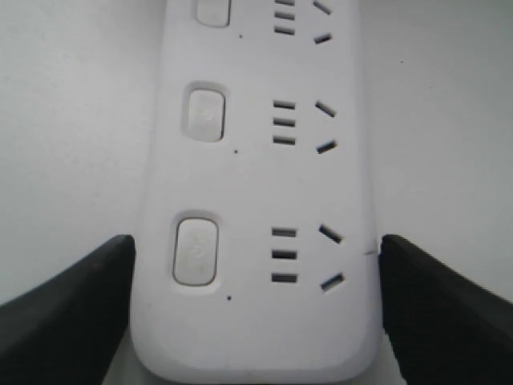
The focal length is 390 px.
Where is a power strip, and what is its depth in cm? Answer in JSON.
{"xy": [255, 290], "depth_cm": 10.8}
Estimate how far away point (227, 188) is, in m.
0.115
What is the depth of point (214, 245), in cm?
11.0
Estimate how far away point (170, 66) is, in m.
0.125
